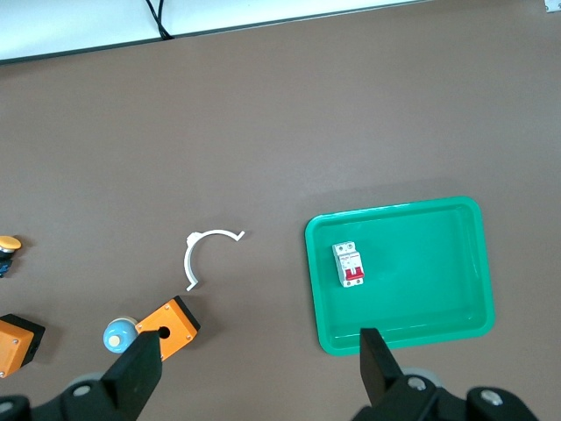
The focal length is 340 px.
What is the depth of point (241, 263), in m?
0.652
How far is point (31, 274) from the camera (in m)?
0.647
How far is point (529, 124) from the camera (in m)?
0.662
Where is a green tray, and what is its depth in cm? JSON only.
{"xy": [425, 293], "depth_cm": 65.4}
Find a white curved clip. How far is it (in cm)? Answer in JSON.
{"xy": [194, 239], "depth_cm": 63.7}
